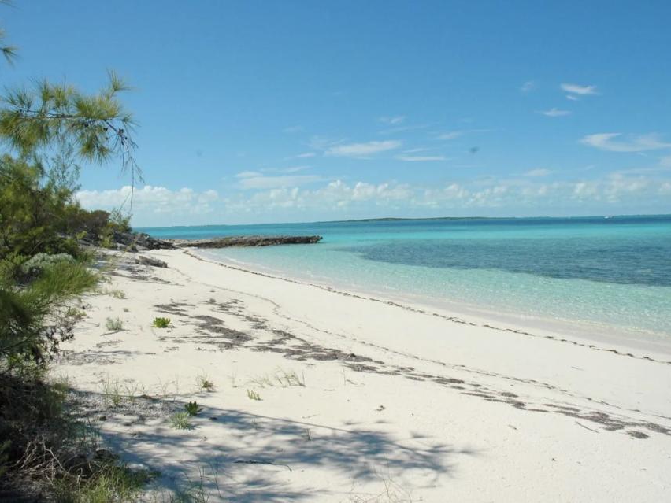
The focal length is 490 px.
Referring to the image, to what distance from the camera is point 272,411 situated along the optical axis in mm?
4855

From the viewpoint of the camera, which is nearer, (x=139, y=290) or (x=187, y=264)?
(x=139, y=290)

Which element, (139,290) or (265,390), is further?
(139,290)

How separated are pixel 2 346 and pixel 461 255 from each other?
37.6 m

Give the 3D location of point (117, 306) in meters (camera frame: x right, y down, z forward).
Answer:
(-4.75, 1.20, 10.66)

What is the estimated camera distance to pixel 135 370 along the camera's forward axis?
6177 mm

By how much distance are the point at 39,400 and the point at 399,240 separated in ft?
212

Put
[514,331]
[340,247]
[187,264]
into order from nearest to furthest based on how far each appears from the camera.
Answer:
[514,331] → [187,264] → [340,247]

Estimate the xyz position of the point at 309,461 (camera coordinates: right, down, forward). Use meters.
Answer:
(-0.20, 1.60, 3.70)

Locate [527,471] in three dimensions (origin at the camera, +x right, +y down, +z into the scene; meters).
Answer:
(1.46, 1.67, 3.70)

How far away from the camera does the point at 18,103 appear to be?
12.9 ft

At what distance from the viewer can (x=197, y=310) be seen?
1200 cm

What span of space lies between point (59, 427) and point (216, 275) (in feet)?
70.5

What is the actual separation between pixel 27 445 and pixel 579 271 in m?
26.7

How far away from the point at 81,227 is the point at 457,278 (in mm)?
20081

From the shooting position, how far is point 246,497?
313 cm

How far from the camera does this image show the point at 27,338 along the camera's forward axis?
3.44 metres

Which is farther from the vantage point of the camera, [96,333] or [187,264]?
[187,264]

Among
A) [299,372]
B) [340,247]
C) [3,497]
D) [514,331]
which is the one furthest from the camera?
[340,247]

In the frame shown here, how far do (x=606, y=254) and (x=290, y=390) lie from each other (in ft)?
122

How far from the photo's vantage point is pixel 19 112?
3927 millimetres

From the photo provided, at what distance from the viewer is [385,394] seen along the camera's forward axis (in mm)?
5594

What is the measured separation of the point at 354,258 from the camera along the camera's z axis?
38866 millimetres
